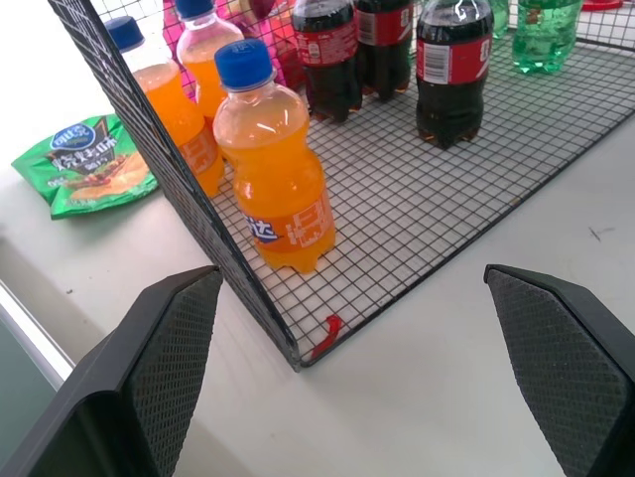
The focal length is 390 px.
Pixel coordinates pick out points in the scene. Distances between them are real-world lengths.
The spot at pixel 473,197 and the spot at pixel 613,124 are 16 centimetres apart.
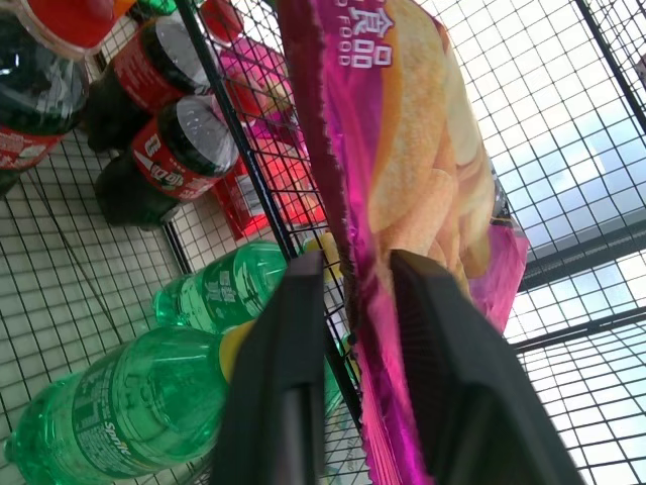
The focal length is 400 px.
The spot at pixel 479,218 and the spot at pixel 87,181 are 31 centimetres apart.
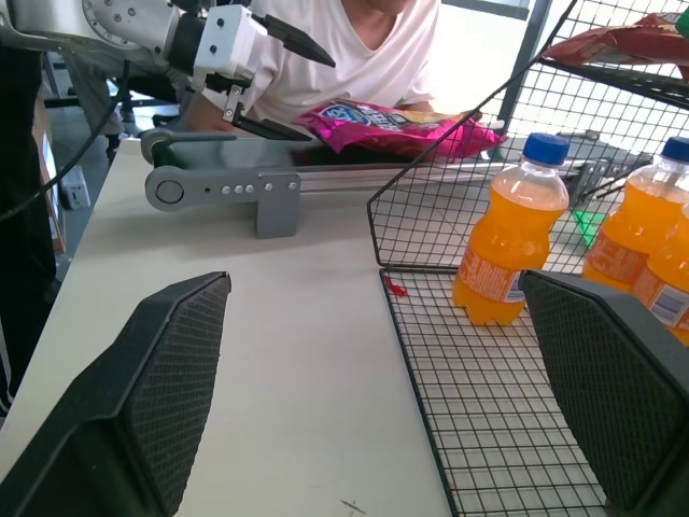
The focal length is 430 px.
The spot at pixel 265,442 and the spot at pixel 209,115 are 59 centimetres apart.
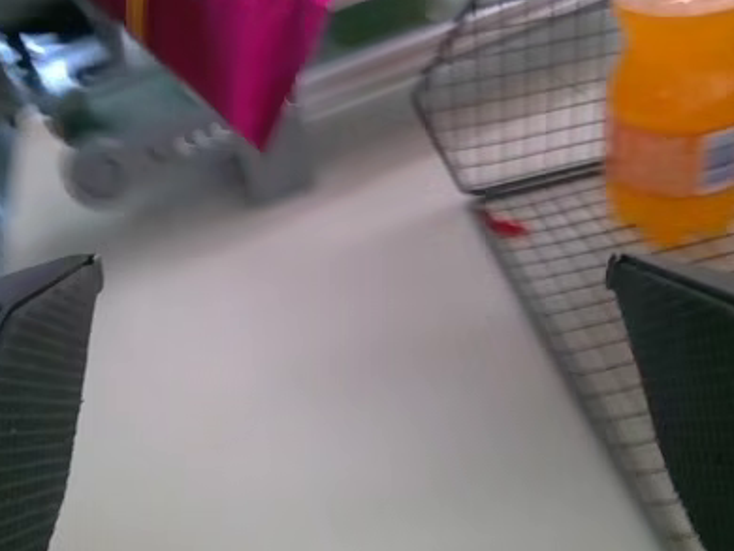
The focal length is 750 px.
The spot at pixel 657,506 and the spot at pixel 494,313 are 11 centimetres apart.
